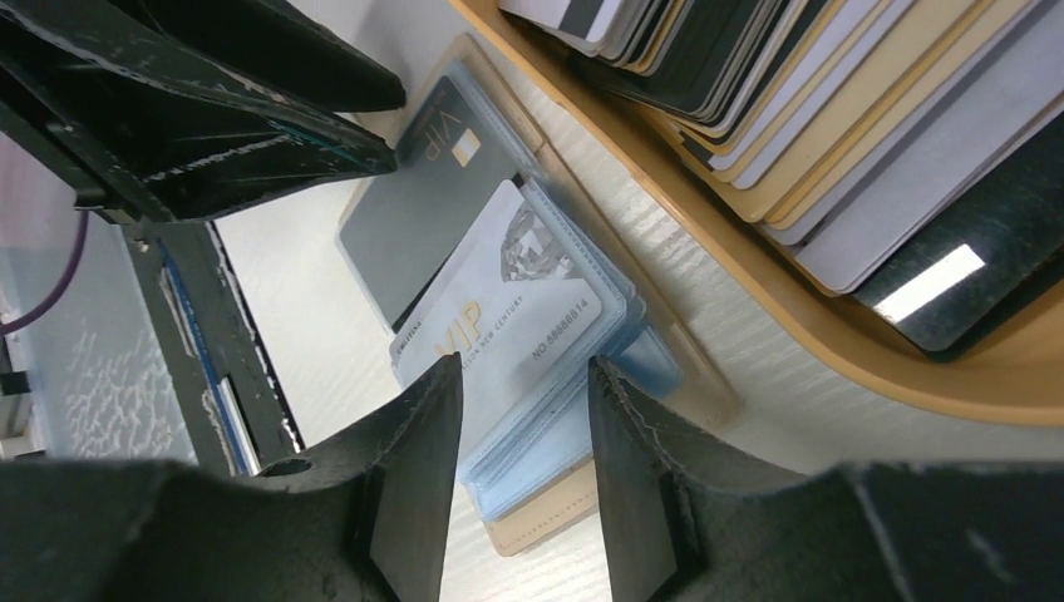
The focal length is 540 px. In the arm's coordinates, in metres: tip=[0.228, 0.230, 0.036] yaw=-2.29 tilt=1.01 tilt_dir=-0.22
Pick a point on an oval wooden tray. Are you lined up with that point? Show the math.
Oval wooden tray: pixel (999, 385)
Where the gripper would land if lowered vertically: (547, 359)
Error right in the picture ≈ 0.100 m
Error up in the picture ≈ 0.005 m, after correcting for the viewing angle (in raw pixels, the point is below the landing spot)
Picture right, in the arm's axes = (cos(yaw), sin(yaw)) = (cos(-2.29), sin(-2.29)) = (-0.659, -0.752)
Picture up, in the arm's axes = (-sin(yaw), cos(yaw)) = (0.752, -0.659)
Move = error right × picture right + error up × picture up = 0.100 × (-0.659, -0.752) + 0.005 × (0.752, -0.659) = (-0.062, -0.078) m
Target = tip + move = (0.228, 0.230) + (-0.062, -0.078) = (0.166, 0.152) m
Length of the move = √((-0.062)² + (-0.078)²) = 0.100 m
Lined up (within 0.02 m)? 0.100 ≥ 0.02, so no
